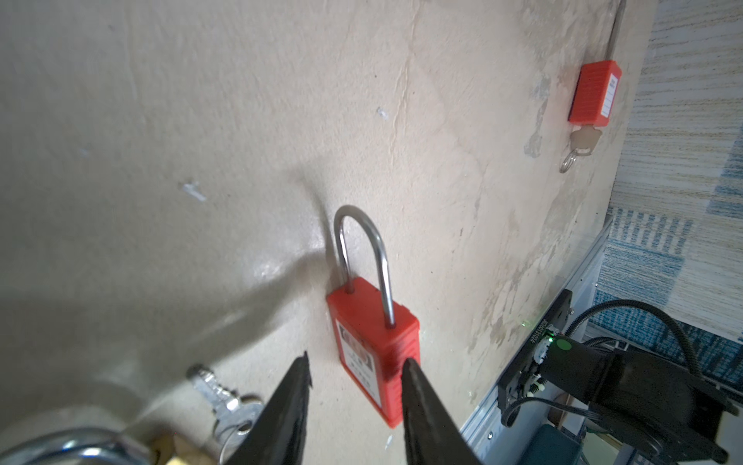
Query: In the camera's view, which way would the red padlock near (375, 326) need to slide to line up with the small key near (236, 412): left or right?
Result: Left
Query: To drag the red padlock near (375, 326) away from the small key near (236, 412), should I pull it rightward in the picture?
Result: Yes
